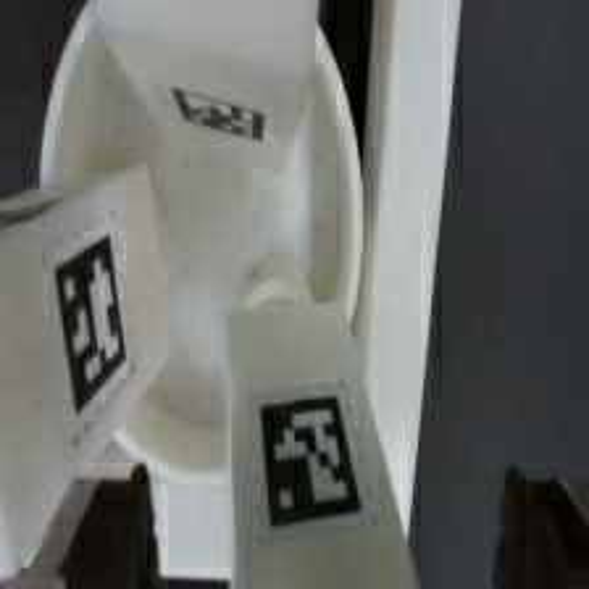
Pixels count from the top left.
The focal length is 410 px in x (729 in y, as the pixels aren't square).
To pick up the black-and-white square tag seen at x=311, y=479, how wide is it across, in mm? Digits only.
24
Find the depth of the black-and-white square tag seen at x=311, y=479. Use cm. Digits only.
9.4
